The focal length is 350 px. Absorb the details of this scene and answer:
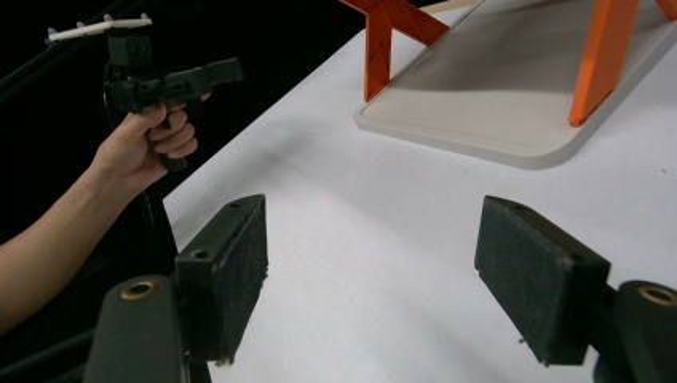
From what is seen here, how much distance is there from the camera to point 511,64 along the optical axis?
299mm

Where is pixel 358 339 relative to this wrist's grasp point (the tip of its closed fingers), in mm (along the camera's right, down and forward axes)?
(3, 79, 89)

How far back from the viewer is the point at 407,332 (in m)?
0.187

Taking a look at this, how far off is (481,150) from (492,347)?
135mm

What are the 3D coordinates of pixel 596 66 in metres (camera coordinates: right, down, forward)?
(0.145, -0.071, 0.194)

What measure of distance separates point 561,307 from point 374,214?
20.5 centimetres

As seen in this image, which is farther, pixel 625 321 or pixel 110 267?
pixel 110 267

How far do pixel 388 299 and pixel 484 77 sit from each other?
0.218 m

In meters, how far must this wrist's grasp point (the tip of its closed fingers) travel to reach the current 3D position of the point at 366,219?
0.160

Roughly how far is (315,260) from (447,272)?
0.354 feet

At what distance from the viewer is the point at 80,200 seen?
1.235ft

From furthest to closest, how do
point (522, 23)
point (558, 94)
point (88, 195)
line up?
1. point (88, 195)
2. point (522, 23)
3. point (558, 94)

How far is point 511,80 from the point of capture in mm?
281

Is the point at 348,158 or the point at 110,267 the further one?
the point at 110,267

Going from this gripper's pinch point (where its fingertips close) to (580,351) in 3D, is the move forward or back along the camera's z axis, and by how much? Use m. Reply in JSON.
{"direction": "back", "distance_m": 0.044}

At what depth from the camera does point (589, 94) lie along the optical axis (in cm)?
19.9

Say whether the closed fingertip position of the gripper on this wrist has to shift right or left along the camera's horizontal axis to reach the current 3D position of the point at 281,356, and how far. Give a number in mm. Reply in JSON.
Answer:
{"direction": "left", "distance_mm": 45}

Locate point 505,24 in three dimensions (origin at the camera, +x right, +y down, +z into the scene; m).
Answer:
(0.174, -0.173, 0.358)

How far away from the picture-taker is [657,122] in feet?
0.637

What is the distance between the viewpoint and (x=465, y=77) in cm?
32.6

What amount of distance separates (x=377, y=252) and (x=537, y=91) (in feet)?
0.545

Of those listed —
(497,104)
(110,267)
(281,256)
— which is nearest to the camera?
(497,104)

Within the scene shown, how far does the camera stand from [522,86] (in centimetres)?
26.6

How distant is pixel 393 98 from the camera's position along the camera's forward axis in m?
0.377

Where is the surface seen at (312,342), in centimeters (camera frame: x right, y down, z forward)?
(-1.6, 9.5, 21.8)

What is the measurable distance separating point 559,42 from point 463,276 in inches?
8.78

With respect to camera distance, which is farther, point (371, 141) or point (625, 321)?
point (371, 141)
